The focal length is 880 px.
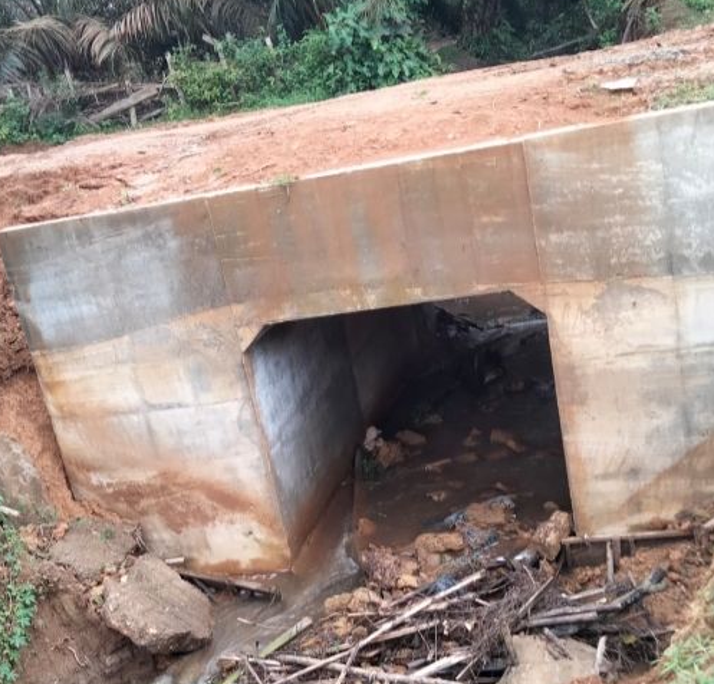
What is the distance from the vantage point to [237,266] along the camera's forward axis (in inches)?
350

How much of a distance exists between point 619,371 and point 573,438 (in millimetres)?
800

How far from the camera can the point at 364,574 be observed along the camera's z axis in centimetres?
956

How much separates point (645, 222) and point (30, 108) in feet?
38.4

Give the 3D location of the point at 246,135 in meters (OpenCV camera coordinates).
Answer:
(-1.45, -2.68, 11.51)

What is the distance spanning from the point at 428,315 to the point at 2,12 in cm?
972

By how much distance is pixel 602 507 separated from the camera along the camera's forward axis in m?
8.51

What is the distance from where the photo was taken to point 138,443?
31.8 ft

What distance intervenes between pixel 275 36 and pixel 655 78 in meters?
9.16

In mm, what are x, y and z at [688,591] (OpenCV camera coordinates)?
(2780, 2093, 7379)

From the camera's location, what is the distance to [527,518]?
9.69 m

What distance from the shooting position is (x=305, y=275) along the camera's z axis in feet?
28.6

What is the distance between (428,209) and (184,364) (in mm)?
3071

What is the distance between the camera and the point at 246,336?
29.6ft

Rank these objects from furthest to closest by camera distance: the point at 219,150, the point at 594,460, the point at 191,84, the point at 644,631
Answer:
the point at 191,84 > the point at 219,150 > the point at 594,460 > the point at 644,631

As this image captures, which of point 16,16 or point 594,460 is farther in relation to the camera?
point 16,16

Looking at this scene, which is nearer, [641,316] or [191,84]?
[641,316]

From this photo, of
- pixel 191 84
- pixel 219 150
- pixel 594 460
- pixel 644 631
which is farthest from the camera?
pixel 191 84

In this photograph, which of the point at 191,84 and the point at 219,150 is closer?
the point at 219,150

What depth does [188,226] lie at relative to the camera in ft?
29.3

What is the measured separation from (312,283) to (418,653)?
11.9ft

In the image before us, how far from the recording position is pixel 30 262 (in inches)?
373

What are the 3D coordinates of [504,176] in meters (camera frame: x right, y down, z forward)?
(1.33, -1.49, 8.05)
